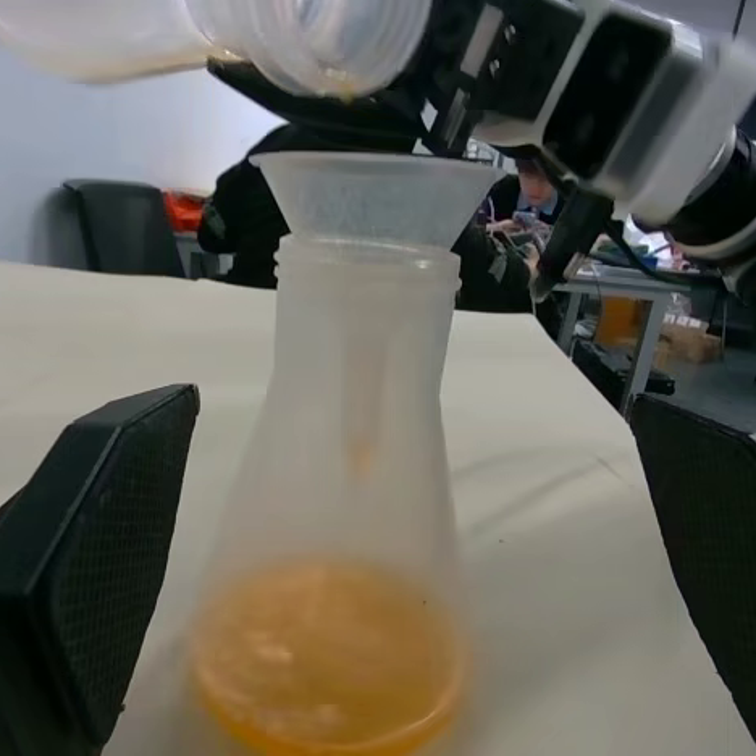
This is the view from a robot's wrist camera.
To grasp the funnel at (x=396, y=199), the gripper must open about 1.7cm.
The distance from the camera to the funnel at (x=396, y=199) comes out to 13.2cm.
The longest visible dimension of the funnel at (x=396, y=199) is 4.6cm.
